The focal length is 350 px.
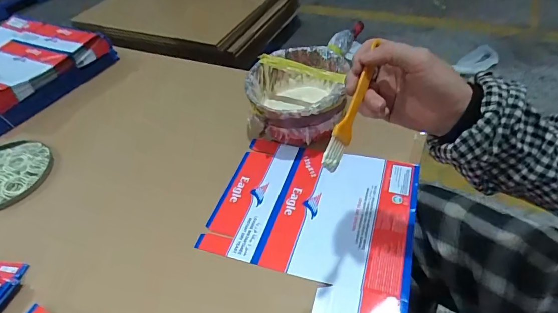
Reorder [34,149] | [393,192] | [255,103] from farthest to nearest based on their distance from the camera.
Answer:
[34,149], [255,103], [393,192]

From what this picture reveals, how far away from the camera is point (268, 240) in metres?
0.51

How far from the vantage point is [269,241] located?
20.13 inches

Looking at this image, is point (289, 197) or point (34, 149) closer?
point (289, 197)

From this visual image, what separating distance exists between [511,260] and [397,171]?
193 mm

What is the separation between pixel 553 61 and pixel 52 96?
2427mm

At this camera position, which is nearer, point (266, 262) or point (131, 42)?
point (266, 262)

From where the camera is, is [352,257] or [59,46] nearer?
[352,257]

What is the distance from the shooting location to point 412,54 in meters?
0.32

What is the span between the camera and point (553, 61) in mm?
2003

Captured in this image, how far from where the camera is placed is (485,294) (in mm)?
482

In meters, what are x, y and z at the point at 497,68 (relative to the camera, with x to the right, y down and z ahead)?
(1.242, -0.503, 2.010)

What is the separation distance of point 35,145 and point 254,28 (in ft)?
5.08

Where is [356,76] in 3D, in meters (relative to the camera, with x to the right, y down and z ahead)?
(0.075, -0.077, 0.338)

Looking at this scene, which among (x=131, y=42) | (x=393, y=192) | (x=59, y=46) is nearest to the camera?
(x=393, y=192)

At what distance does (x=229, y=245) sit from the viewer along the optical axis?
0.51m

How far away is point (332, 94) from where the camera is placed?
1.868ft

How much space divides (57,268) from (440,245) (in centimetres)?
56.8

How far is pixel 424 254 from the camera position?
562mm

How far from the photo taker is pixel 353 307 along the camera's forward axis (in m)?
0.42

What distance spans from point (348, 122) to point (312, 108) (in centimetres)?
23.3

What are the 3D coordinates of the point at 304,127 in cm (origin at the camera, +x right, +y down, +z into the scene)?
(4.3, -4.9, 59.2)

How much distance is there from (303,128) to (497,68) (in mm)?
1904
